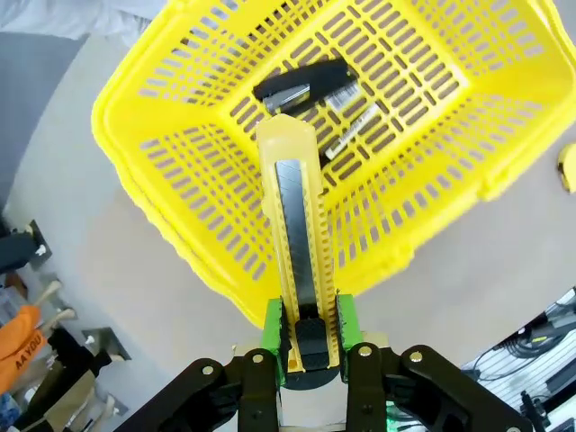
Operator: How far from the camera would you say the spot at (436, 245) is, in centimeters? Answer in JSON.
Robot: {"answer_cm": 40.8}
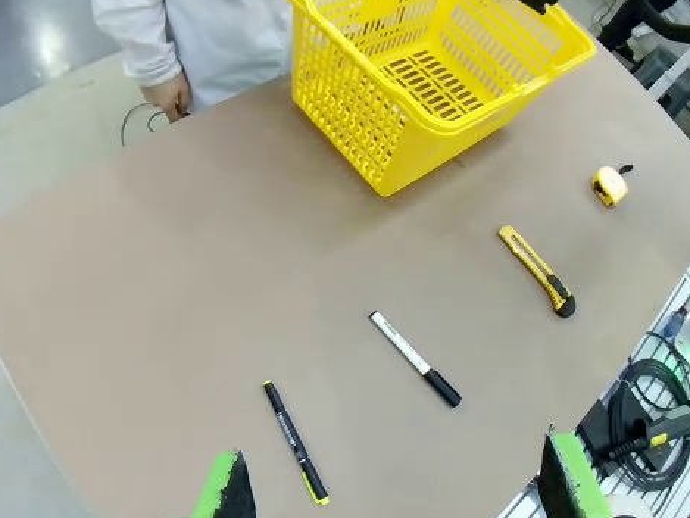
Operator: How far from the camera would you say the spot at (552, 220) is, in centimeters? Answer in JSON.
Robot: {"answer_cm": 71.6}
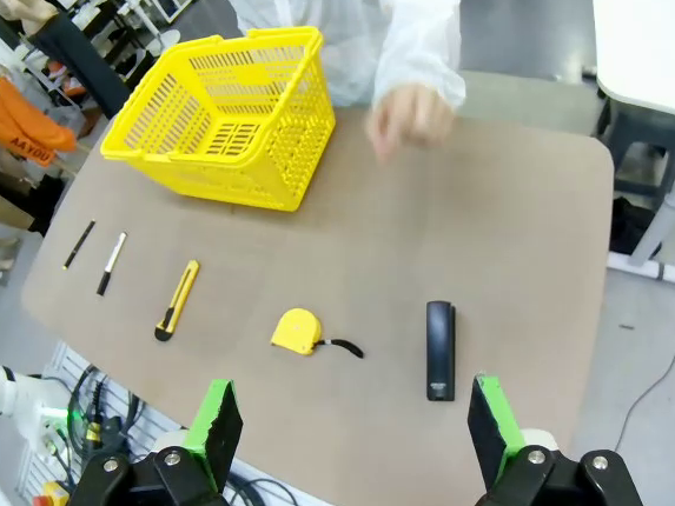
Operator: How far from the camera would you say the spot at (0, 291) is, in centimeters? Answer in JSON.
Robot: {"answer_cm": 255.1}
